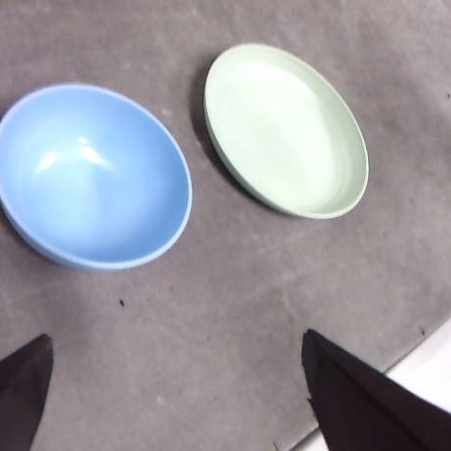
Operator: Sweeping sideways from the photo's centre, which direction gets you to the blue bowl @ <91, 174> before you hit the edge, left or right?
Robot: left
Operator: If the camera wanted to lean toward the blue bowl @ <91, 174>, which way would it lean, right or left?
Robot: left
